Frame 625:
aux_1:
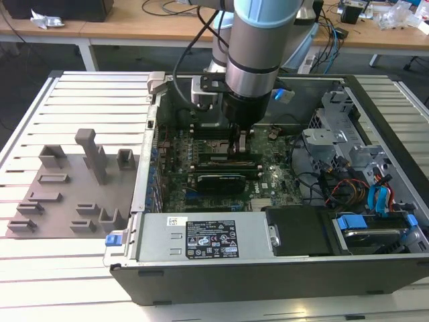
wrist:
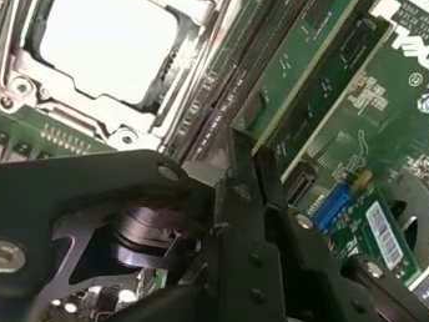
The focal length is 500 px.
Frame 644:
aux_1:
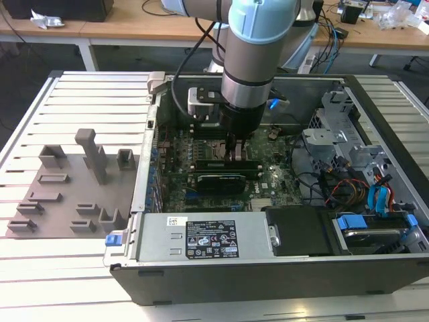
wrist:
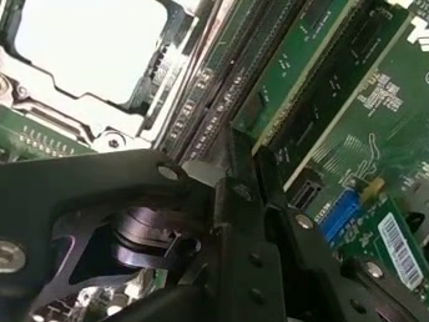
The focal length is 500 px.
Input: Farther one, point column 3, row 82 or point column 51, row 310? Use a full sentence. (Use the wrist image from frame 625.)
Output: Of point column 3, row 82 and point column 51, row 310, the more distant from the viewpoint is point column 51, row 310.
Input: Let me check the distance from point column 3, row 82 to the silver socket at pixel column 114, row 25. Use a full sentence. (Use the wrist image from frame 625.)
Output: From point column 3, row 82 to the silver socket at pixel column 114, row 25 it is 2.1 inches.
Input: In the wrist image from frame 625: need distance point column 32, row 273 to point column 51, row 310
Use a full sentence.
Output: Measured in 3D, the distance from point column 32, row 273 to point column 51, row 310 is 7.7 inches.
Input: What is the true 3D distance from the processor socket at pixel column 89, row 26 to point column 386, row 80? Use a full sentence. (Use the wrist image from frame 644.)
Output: Going straight from the processor socket at pixel column 89, row 26 to point column 386, row 80 covers 4.1 inches.
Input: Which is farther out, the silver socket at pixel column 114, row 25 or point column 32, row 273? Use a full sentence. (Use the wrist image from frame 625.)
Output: Between the silver socket at pixel column 114, row 25 and point column 32, row 273, the greater distance from the camera belongs to the silver socket at pixel column 114, row 25.
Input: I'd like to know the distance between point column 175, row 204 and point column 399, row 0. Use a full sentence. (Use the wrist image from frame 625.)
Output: The actual distance between point column 175, row 204 and point column 399, row 0 is close to 4.7 inches.
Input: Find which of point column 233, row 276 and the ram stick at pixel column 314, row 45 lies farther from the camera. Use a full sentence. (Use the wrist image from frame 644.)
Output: Comparing point column 233, row 276 with the ram stick at pixel column 314, row 45, the object at greater depth is the ram stick at pixel column 314, row 45.
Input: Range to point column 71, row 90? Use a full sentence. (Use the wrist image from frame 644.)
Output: Along the camera's viewing axis, point column 71, row 90 is 6.9 inches out.
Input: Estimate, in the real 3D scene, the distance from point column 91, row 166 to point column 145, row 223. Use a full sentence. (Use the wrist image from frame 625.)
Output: The estimated distance from point column 145, row 223 to point column 91, row 166 is 0.7 inches.
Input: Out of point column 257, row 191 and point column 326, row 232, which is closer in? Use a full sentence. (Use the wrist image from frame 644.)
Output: Of point column 257, row 191 and point column 326, row 232, the shallower in depth is point column 257, row 191.
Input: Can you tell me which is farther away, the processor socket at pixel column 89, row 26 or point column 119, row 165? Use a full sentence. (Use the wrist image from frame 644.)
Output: Of the processor socket at pixel column 89, row 26 and point column 119, row 165, the camera is farther from the processor socket at pixel column 89, row 26.
